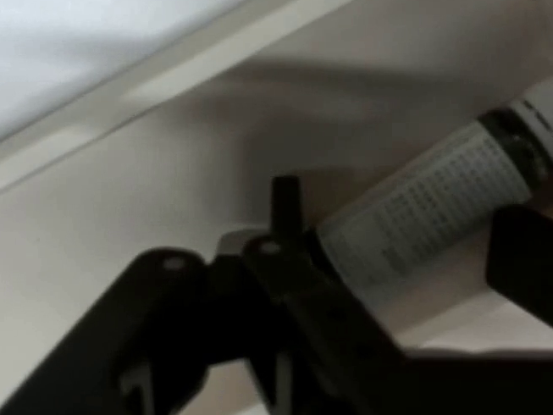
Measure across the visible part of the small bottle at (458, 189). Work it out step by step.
Real size ≈ 2.3 cm
Edge pixels: (432, 148), (480, 225)
Apparent size = √((480 - 432)² + (225 - 148)²) = 91 px
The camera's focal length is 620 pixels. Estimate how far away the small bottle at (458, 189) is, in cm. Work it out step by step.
Depth = focal length · real size / apparent size = 620 · 2.3 / 91 = 15.7 cm
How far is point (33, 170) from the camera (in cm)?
14.5
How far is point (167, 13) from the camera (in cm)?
14.7
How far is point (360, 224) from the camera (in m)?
0.159
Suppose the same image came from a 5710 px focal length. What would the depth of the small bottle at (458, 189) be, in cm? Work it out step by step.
Depth = focal length · real size / apparent size = 5710 · 2.3 / 91 = 144.3 cm
